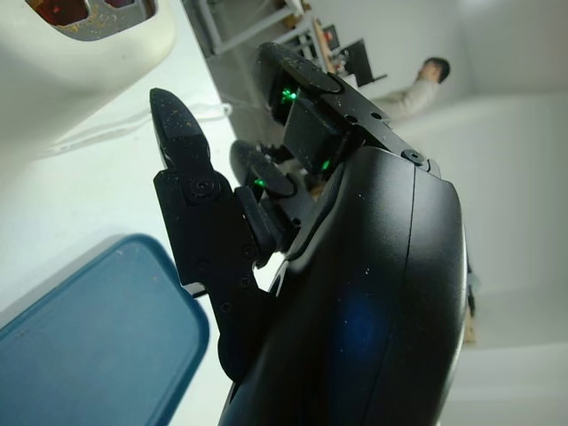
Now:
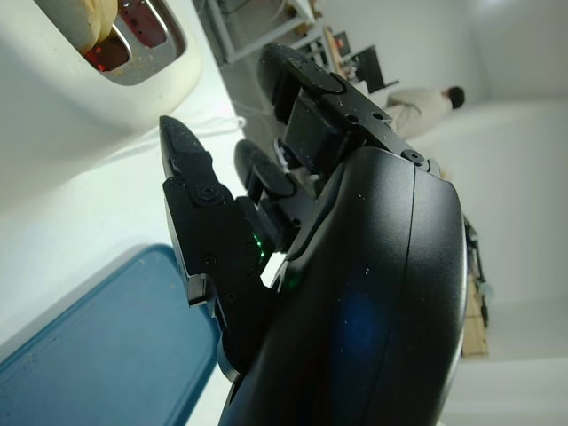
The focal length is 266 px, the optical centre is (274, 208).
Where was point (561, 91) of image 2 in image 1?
[546, 85]
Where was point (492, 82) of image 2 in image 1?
[478, 75]
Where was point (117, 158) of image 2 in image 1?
[91, 142]
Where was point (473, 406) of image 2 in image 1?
[461, 393]
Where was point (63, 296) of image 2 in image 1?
[31, 289]
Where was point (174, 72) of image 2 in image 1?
[141, 34]
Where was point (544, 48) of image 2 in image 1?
[529, 41]
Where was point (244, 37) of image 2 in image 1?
[232, 28]
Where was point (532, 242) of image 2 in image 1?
[517, 233]
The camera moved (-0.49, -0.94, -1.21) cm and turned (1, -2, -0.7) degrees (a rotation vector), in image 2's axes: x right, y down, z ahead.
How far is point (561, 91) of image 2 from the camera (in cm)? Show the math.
In image 1: (546, 85)
Lens distortion: too large to triangulate
Depth ≈ 280.4 cm
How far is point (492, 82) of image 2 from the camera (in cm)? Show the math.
In image 1: (478, 75)
Lens distortion: small
Without the rotation = (478, 75) rotated by (-1, 2, 0.7) degrees = (493, 80)
Parallax in y = 80 - 82 = -2 px, too small to triangulate
Depth ≈ 323.7 cm
